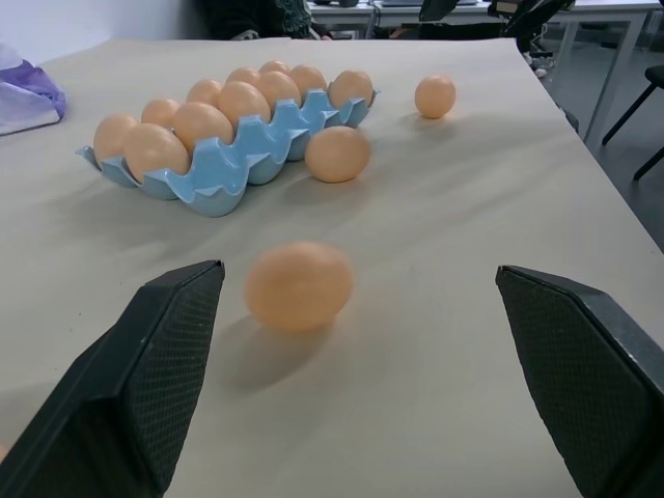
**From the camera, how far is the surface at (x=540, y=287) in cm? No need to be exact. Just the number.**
8

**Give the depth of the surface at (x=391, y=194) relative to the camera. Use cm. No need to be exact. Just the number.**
28

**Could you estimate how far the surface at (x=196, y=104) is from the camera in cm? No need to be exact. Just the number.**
28

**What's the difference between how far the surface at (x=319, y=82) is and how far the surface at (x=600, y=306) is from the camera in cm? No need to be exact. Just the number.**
29

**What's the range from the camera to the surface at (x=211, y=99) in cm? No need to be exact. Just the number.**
31

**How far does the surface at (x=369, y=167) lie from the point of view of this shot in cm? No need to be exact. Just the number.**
32

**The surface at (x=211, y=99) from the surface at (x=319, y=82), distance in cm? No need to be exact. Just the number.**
10

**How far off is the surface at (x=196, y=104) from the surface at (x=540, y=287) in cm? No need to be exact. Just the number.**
26

